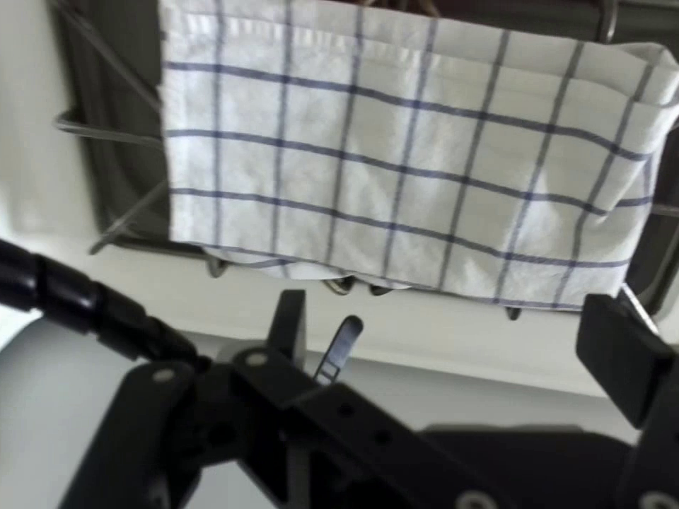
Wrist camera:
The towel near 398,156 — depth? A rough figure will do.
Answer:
Looks like 34 centimetres.
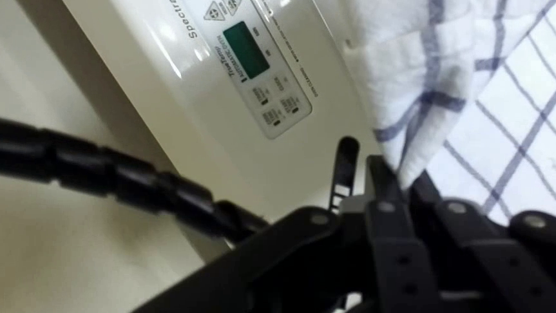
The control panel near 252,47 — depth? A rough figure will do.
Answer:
Looks like 39 centimetres.
